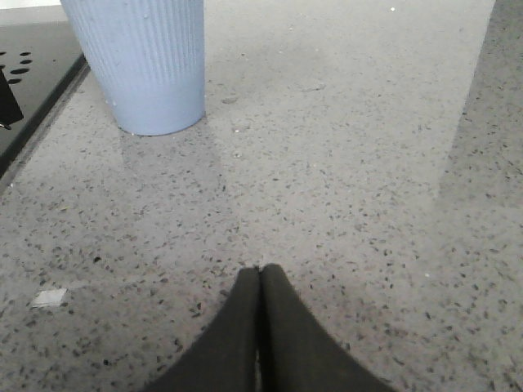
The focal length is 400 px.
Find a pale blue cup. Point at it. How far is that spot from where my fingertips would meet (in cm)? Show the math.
Where the fingertips would meet: at (267, 296), depth ≈ 11.7 cm
Pale blue cup: at (138, 62), depth ≈ 20.6 cm
Forward = object depth - fingertip depth = 20.6 - 11.7 = 8.9 cm
Right of the fingertips ≈ -6.5 cm
Down from the fingertips ≈ -9.6 cm
Total distance = sqrt(forward^2 + right^2 + down^2) = sqrt(8.9^2 + (-6.5)^2 + (-9.6)^2) = 14.6 cm
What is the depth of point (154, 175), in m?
0.209
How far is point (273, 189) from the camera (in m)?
0.196
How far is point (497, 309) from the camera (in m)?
0.139
